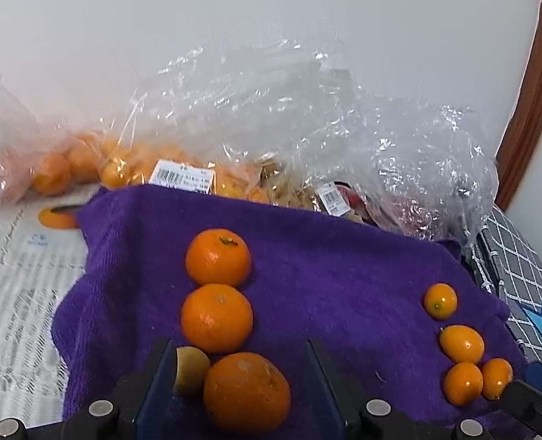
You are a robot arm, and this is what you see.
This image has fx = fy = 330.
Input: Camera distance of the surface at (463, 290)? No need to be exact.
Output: 11 inches.
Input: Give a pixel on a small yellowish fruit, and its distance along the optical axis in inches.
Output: (192, 369), 5 inches
